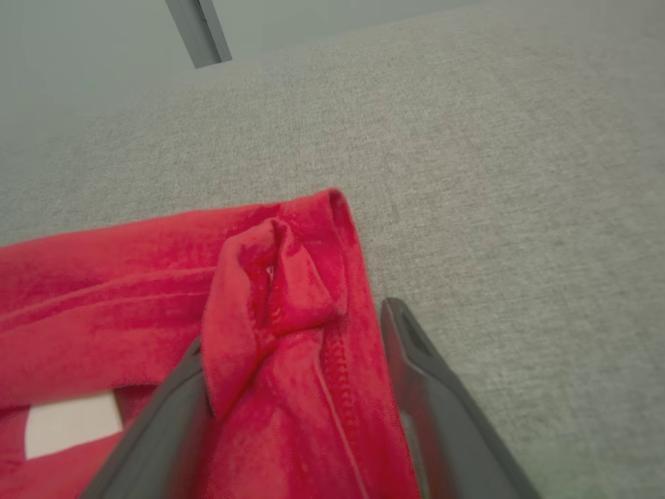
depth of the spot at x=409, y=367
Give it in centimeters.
About 8 centimeters.
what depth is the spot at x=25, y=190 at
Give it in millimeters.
I'd estimate 171 millimeters.
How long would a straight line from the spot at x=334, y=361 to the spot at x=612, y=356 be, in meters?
Approximately 0.07 meters.
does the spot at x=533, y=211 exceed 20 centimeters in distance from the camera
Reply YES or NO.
NO
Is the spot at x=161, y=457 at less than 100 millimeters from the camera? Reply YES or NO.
YES
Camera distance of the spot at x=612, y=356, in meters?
The depth is 0.08 meters.
